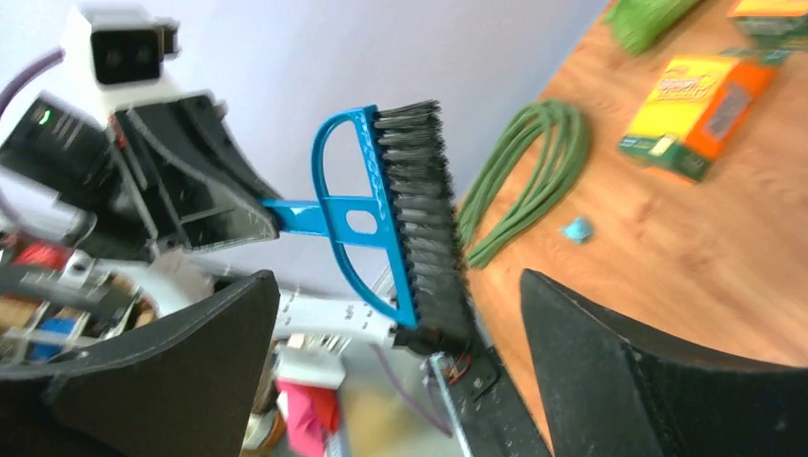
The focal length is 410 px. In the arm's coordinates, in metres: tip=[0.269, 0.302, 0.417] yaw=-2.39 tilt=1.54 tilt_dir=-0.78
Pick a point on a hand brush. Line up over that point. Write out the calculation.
Hand brush: pixel (411, 207)
Going straight down, the gripper lands at: (465, 306)
Offset right in the picture ≈ 0.006 m (as if seen from straight overhead; perspective puts the point's pixel left of the landing spot)
Offset up in the picture ≈ 0.033 m
Picture right, in the arm's axes = (cos(yaw), sin(yaw)) = (cos(-2.39), sin(-2.39)) = (-0.731, -0.683)
Picture up, in the arm's axes = (-sin(yaw), cos(yaw)) = (0.683, -0.731)
Move = offset right × picture right + offset up × picture up = 0.006 × (-0.731, -0.683) + 0.033 × (0.683, -0.731) = (0.018, -0.028) m
Goal = tip + move = (0.269, 0.302) + (0.018, -0.028) = (0.287, 0.274) m
Length of the move = √(0.018² + (-0.028)²) = 0.033 m
Lined up to begin with (within 0.02 m)? 0.033 ≥ 0.02, so no
